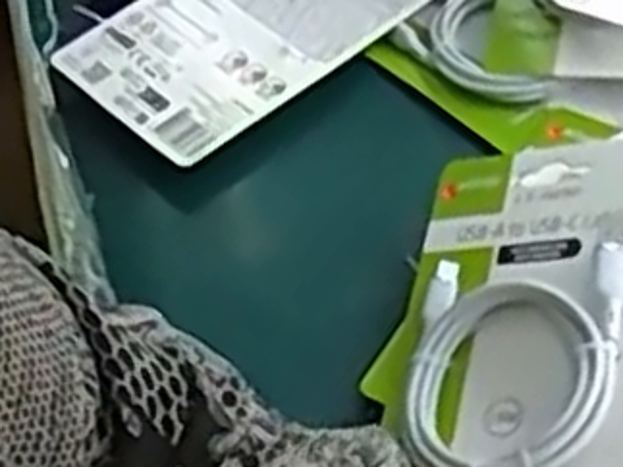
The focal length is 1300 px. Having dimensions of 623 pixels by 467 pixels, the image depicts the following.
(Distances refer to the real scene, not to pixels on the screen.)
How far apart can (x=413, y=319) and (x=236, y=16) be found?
0.665ft

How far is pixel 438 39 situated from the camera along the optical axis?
620 millimetres

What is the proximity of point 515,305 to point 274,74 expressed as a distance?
0.603 ft

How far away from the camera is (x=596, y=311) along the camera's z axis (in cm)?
45.4

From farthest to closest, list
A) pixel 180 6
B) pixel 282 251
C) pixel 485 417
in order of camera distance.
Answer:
1. pixel 180 6
2. pixel 282 251
3. pixel 485 417

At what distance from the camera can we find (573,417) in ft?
1.429

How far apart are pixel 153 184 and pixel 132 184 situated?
10mm

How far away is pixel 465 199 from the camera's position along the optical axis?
0.530 metres

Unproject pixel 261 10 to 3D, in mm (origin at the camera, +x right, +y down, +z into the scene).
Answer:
(-25, -108, 635)

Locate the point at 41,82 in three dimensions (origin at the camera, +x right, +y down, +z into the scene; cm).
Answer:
(-13.0, -7.3, 62.3)

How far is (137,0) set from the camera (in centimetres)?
64.2

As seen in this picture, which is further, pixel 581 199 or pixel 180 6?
pixel 180 6

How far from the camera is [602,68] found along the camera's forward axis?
0.593 meters

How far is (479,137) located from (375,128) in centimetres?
4.8

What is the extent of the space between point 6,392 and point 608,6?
0.355 m

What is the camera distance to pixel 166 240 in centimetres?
57.5

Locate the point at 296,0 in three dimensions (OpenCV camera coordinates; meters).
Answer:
(-0.008, -0.113, 0.637)

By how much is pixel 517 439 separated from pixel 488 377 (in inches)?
1.50

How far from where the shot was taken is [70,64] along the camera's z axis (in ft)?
1.999

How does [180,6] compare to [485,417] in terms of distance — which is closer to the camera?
[485,417]

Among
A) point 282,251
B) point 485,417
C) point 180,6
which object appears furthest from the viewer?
point 180,6

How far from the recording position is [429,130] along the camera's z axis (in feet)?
1.990

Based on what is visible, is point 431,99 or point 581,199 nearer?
point 581,199
